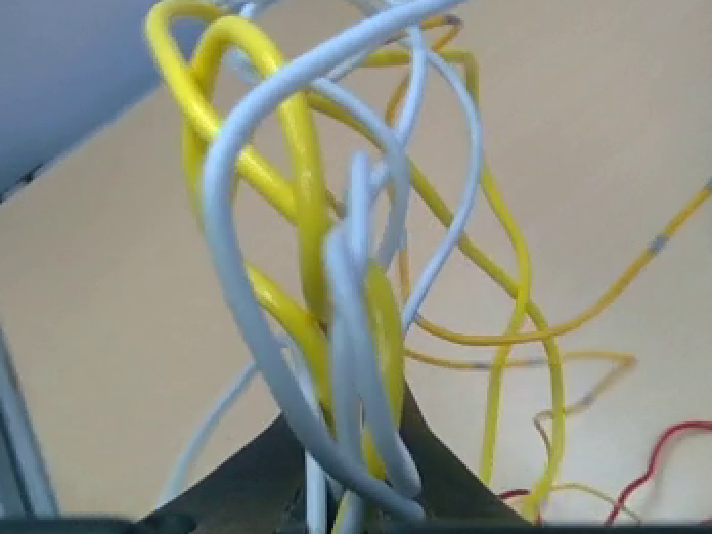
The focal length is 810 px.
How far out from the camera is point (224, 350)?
17.78 inches

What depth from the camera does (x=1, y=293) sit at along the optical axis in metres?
0.547

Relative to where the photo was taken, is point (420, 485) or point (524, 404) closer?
point (420, 485)

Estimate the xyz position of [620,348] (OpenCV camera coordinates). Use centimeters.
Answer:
(12.2, 3.8, 36.7)

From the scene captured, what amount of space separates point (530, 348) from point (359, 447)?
297 millimetres

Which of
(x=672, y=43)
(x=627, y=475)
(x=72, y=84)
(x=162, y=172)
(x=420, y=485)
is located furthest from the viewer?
(x=72, y=84)

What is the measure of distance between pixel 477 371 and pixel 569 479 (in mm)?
69

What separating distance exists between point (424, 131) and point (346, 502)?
1.366ft

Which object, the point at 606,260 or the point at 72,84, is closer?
the point at 606,260

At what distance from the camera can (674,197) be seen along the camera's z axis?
0.398m

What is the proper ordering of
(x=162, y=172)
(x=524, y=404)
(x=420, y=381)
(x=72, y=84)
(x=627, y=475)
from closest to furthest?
1. (x=627, y=475)
2. (x=524, y=404)
3. (x=420, y=381)
4. (x=162, y=172)
5. (x=72, y=84)

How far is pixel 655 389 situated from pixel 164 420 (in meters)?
0.254

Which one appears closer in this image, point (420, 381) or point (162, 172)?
point (420, 381)

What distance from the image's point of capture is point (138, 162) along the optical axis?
22.38 inches

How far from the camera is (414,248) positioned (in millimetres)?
441

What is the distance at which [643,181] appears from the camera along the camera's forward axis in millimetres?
410

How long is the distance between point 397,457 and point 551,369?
29.1 centimetres

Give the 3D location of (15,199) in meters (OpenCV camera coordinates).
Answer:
(-0.248, -0.049, 0.599)

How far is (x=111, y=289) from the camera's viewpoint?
20.11 inches

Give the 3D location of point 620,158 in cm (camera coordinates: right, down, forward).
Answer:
(14.0, -5.7, 42.2)

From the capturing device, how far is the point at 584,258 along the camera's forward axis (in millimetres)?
398

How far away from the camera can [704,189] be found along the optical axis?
0.393m
